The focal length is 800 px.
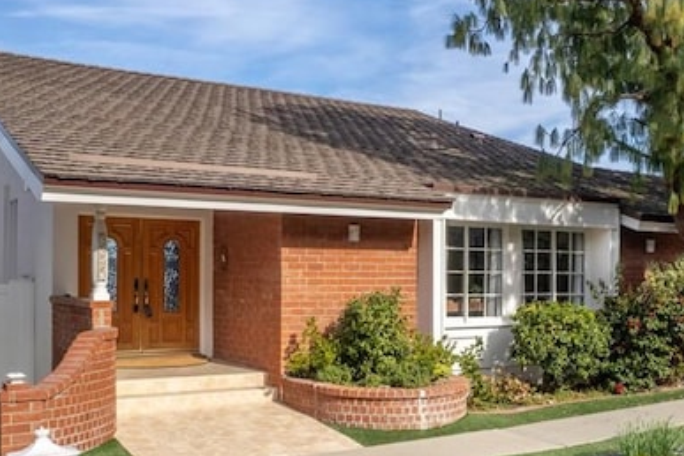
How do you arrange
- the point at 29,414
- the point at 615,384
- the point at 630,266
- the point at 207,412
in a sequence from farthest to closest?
the point at 630,266 → the point at 615,384 → the point at 207,412 → the point at 29,414

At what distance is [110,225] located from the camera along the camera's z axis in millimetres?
11800

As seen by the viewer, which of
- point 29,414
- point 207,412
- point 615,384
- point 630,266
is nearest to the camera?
point 29,414

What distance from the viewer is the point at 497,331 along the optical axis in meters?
12.3

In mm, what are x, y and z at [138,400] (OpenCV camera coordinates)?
(-2448, 2093, 9811)

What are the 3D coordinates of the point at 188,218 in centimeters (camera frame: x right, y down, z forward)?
(-229, -13, 1224)

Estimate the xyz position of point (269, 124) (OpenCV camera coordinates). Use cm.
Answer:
(-123, -177, 1405)

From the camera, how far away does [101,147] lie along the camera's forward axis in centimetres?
1010

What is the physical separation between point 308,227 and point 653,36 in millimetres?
5566

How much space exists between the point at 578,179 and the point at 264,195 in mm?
6957

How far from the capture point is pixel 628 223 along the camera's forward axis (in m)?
13.1

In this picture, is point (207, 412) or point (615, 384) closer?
point (207, 412)

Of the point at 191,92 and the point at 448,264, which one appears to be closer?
the point at 448,264

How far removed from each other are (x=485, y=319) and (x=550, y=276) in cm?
159

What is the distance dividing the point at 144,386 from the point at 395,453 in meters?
3.40

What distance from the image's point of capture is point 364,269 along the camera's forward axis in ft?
36.3

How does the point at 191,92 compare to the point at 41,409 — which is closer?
the point at 41,409

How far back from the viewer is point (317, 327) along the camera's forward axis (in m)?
10.6

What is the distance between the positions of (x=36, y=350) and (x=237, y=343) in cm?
277

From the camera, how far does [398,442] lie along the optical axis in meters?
8.77

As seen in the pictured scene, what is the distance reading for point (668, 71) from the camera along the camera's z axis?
10.6 metres

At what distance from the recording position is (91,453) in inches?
319

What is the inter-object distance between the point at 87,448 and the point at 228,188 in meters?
3.22
